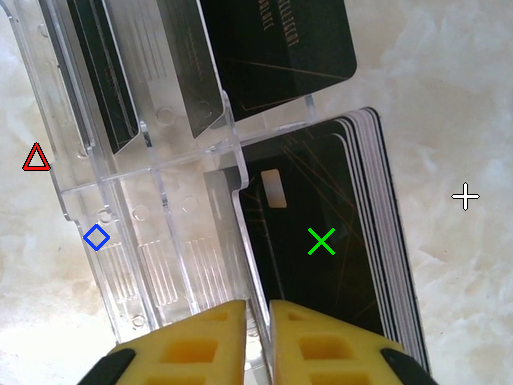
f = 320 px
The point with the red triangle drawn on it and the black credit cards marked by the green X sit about 15.7 cm from each other.
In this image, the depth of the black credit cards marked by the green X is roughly 8.0 cm.
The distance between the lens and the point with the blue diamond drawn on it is 17.0 cm.
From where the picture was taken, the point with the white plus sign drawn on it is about 20.4 cm away.
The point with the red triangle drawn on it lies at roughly 16.2 cm from the camera.
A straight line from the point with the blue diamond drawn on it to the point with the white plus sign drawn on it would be 22.7 cm long.
